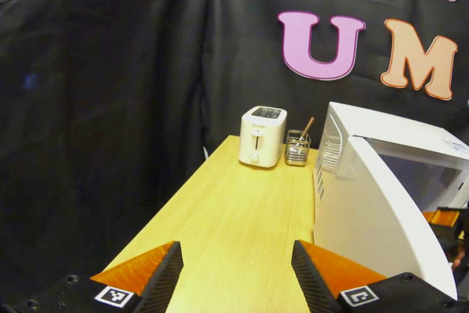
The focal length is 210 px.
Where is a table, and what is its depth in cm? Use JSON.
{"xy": [239, 241], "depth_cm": 36.3}
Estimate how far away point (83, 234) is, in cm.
39.7
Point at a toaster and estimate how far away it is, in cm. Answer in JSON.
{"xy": [262, 136], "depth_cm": 58.8}
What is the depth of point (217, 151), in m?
0.703
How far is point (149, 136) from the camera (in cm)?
61.7
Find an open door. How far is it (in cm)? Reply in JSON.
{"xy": [378, 221], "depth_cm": 17.1}
